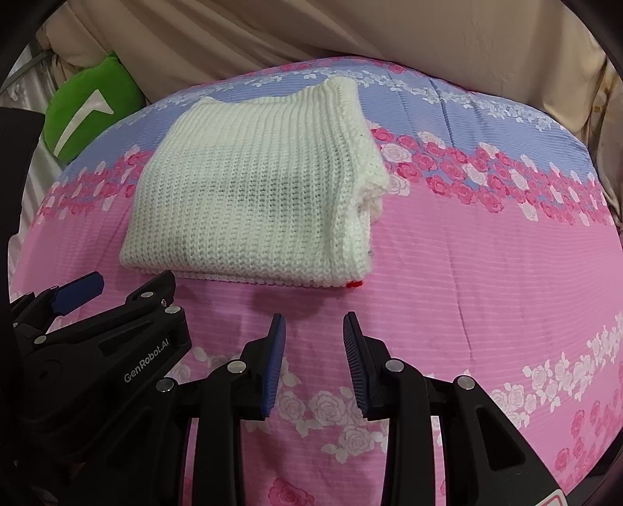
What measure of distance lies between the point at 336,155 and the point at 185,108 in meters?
0.37

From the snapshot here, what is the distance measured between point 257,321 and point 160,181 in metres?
0.14

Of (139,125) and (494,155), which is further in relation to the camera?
(139,125)

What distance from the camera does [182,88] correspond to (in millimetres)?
435

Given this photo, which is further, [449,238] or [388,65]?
[388,65]

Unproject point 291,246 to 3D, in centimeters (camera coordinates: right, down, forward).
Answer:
(-1.4, -1.0, 15.5)

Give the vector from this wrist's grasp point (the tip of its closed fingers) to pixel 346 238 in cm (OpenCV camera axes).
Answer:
(1.8, -5.0, 0.8)

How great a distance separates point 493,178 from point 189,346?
1.176 feet

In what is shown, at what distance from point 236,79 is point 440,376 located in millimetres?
594

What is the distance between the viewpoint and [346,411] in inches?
5.87

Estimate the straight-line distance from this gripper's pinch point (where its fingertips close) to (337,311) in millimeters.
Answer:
56

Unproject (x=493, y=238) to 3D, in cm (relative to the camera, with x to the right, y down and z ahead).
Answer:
(19.0, -2.4, 20.2)

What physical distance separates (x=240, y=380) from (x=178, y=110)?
0.47 metres

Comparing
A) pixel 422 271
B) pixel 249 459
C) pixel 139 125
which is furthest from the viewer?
pixel 139 125

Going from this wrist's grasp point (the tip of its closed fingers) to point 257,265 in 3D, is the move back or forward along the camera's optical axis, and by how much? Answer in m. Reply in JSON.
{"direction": "forward", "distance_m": 0.025}

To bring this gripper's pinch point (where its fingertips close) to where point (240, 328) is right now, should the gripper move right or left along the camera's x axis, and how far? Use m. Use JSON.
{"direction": "left", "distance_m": 0.058}

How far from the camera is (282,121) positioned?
19.1 centimetres

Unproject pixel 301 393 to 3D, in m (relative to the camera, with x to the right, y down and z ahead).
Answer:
(-0.009, 0.096, 0.157)

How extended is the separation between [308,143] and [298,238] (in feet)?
0.25

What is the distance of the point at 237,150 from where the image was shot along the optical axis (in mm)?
175

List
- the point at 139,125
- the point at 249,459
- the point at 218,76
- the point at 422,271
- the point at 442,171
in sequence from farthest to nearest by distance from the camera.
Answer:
the point at 218,76 > the point at 139,125 > the point at 442,171 > the point at 422,271 > the point at 249,459

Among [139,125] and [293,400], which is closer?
[293,400]

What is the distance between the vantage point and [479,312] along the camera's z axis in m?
0.17

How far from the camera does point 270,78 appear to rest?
329 millimetres

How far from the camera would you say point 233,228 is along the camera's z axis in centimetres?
15.7

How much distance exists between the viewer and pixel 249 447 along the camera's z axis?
0.449 ft

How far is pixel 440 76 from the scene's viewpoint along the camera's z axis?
1.179ft
